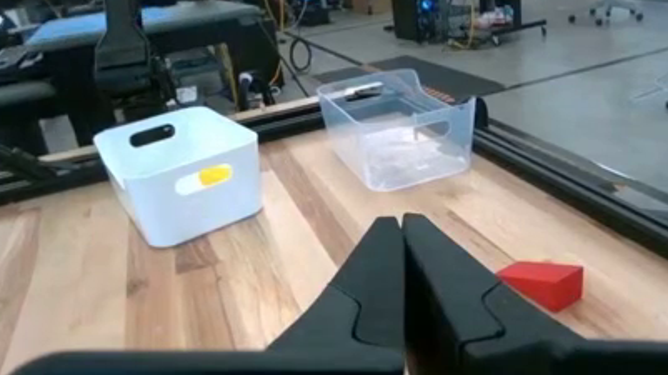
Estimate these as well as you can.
Suppose the white bin at pixel (180,197) gets nudged to the right in the picture; would it end up more centred?
a) yes b) no
Answer: a
If the red block at pixel (543,280) were removed, would the number of items to the left of the gripper, from the camera's view, go down?
a) no b) yes
Answer: a
